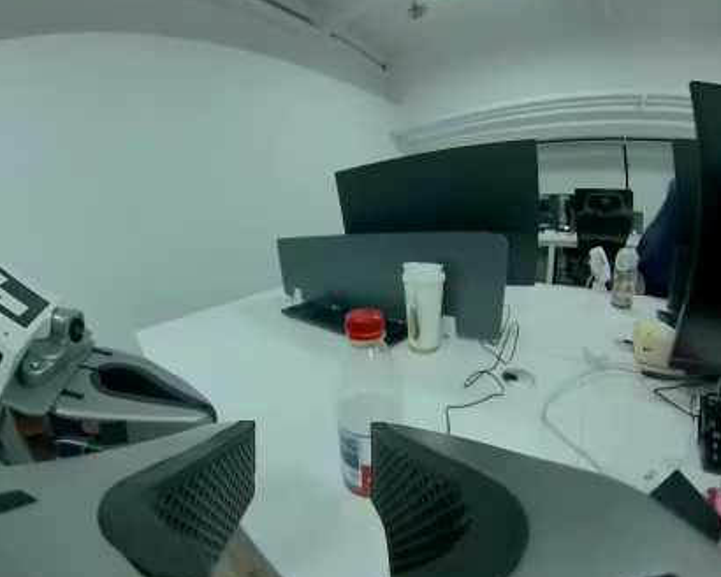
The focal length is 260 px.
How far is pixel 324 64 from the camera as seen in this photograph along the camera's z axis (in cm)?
216.0

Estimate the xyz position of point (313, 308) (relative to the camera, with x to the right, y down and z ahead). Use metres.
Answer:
(-0.152, 0.067, 0.858)

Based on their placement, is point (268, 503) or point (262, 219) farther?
point (262, 219)

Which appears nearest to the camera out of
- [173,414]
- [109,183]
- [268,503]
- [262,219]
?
[173,414]

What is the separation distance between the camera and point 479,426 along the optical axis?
36.7 centimetres

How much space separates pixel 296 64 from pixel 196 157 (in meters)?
1.373

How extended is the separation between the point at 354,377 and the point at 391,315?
0.544 m

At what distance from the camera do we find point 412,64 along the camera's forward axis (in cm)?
283.3

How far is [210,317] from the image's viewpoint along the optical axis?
2.921ft

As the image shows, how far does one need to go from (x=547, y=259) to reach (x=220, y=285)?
9.967 feet

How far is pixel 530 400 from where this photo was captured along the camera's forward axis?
0.406 metres

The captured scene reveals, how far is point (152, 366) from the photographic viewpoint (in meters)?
0.166

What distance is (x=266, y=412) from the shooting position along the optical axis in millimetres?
414

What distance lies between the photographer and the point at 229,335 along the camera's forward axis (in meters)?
0.732

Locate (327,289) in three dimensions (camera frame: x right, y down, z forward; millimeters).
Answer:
(-108, 3, 879)

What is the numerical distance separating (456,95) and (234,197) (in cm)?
279.2

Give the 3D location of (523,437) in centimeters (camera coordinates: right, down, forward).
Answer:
(24.2, 21.1, 33.4)

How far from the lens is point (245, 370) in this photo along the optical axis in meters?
0.544

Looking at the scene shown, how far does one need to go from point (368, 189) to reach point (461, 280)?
0.422 metres

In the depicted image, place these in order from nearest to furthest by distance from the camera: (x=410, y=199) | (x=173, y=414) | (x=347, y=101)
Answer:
1. (x=173, y=414)
2. (x=410, y=199)
3. (x=347, y=101)

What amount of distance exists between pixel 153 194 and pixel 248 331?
3.881ft

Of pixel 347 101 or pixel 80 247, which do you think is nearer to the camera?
pixel 80 247

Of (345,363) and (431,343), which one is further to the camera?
(431,343)
